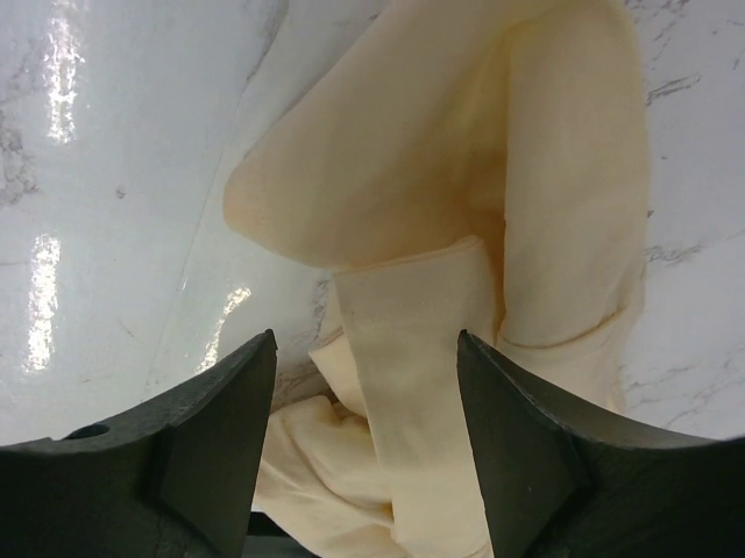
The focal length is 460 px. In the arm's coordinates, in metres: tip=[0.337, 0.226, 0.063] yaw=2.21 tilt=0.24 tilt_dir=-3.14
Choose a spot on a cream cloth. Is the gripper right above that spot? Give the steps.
Cream cloth: pixel (418, 383)
Going straight down, the gripper lands at: (364, 343)
Gap right in the image ≈ 0.016 m
Gap up in the image ≈ -0.009 m
Image right, in the arm's axes = (cos(yaw), sin(yaw)) = (cos(2.21), sin(2.21)) = (-0.597, 0.803)
Image up, in the arm's axes = (-sin(yaw), cos(yaw)) = (-0.803, -0.597)
Move = gap right × image right + gap up × image up = 0.016 × (-0.597, 0.803) + (-0.009) × (-0.803, -0.597) = (-0.002, 0.018) m
Goal = tip + move = (0.337, 0.226) + (-0.002, 0.018) = (0.335, 0.244) m
Distance to move = √((-0.002)² + 0.018²) = 0.018 m
Lined up (within 0.02 m)? 0.018 < 0.02, so yes
